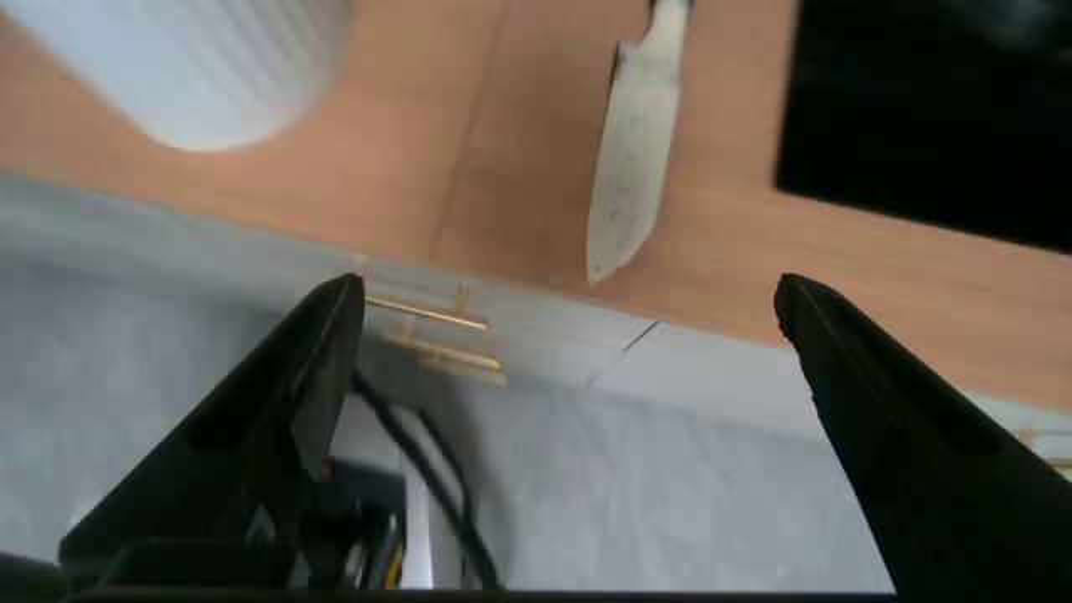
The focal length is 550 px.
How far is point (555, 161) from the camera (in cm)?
36.3
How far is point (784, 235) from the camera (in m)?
0.359
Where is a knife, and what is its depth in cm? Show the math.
Position in the image: (645, 81)
Endpoints: (603, 135), (669, 146)
Size in pixels = √((669 − 603)² + (146 − 135)²) = 67 px
True size ≈ 4.3 cm
Depth = focal length × true size ÷ size in pixels = 550 × 4.3 ÷ 67 = 35.3 cm
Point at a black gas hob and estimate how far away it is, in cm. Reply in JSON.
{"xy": [928, 131], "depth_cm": 37.7}
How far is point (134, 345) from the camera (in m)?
1.173
